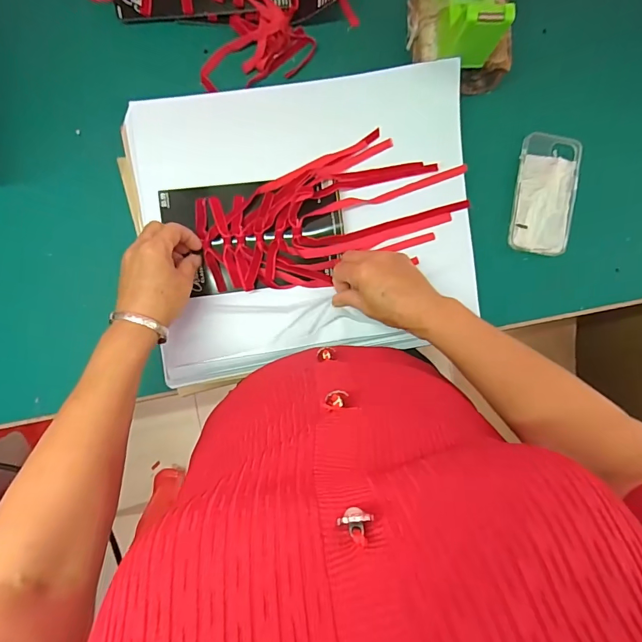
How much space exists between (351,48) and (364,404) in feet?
1.533

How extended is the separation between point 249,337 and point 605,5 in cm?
71.2

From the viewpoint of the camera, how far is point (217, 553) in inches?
6.07

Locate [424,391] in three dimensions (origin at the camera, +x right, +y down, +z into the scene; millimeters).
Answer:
(81, 55, 314)

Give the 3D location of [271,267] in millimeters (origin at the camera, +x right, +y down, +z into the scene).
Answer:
(-55, -60, 450)

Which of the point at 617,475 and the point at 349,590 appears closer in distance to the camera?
the point at 349,590

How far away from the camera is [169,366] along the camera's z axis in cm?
46.0

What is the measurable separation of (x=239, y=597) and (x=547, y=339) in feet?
2.495

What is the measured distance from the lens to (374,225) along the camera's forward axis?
0.474 m

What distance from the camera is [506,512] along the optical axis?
15.7cm

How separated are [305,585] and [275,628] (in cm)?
1.7

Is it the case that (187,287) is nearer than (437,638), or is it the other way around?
(437,638)

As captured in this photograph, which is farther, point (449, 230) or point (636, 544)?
point (449, 230)

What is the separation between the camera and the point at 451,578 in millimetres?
142

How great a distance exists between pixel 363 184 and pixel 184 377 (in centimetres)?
30.6

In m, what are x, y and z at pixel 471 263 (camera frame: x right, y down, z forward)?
(0.179, -0.068, 0.481)

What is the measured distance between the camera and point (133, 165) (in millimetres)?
464

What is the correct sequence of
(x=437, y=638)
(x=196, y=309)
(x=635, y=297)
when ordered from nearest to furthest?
(x=437, y=638) → (x=196, y=309) → (x=635, y=297)

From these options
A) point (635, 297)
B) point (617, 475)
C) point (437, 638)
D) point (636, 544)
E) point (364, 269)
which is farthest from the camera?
point (635, 297)

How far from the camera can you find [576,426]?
317mm

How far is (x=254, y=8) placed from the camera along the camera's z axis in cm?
48.1

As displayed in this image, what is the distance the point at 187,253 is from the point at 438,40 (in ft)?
1.215

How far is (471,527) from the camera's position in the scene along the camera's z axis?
0.156 meters
